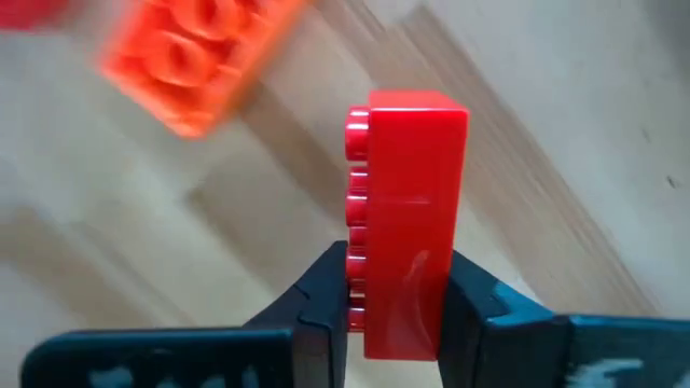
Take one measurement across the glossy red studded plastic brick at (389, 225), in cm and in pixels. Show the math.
True size ~ 2.3 cm
Edge pixels: (348, 225), (454, 225)
Apparent size = 454 - 348 = 106 px
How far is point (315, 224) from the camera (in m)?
0.137
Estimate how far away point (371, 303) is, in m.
0.081
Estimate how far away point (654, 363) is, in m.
0.037
